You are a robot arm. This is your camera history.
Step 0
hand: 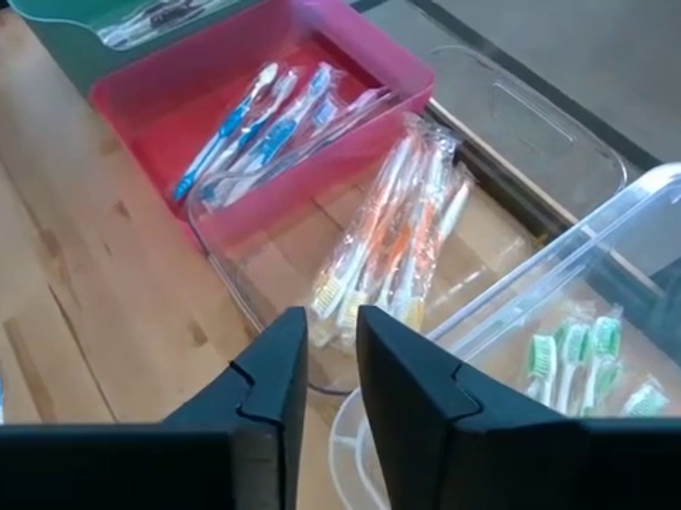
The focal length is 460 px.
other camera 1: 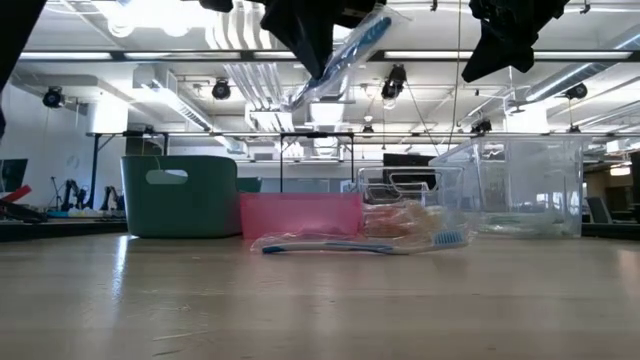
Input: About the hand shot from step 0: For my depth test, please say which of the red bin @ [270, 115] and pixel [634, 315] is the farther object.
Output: the red bin @ [270, 115]
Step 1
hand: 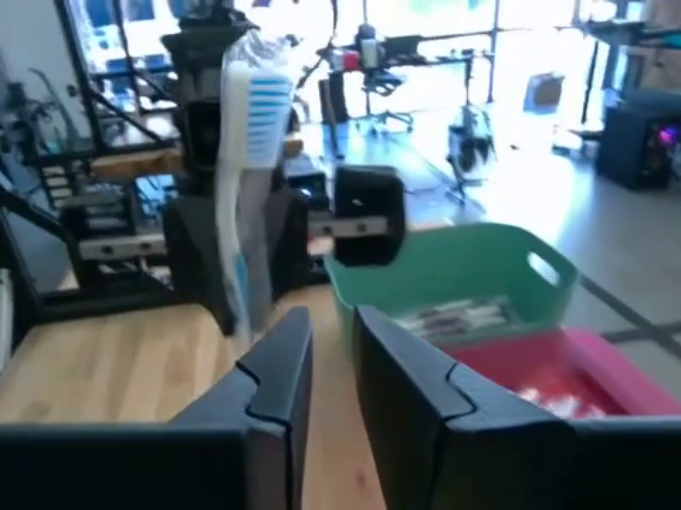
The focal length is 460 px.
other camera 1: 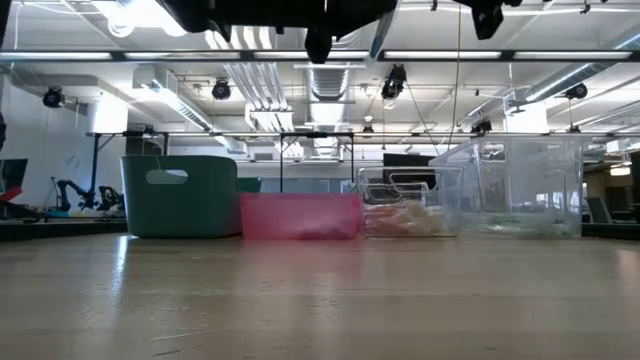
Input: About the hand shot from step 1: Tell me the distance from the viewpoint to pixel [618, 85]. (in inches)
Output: approx. 149.0 inches
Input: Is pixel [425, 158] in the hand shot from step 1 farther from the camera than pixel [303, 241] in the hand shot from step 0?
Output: yes
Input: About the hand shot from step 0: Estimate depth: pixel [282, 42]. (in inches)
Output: approx. 19.2 inches
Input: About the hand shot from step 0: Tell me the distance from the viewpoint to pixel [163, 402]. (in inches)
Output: approx. 12.9 inches
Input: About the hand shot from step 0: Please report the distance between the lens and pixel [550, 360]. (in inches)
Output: approx. 12.7 inches
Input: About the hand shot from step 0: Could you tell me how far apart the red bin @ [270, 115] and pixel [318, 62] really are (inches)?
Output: approx. 3.7 inches
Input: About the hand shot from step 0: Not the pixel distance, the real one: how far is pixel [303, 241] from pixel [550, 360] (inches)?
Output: approx. 8.0 inches
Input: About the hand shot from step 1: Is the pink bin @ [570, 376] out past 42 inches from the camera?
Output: no
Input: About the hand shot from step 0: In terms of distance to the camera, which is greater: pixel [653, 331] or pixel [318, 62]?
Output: pixel [318, 62]
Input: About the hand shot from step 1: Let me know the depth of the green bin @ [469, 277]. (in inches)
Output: approx. 26.9 inches
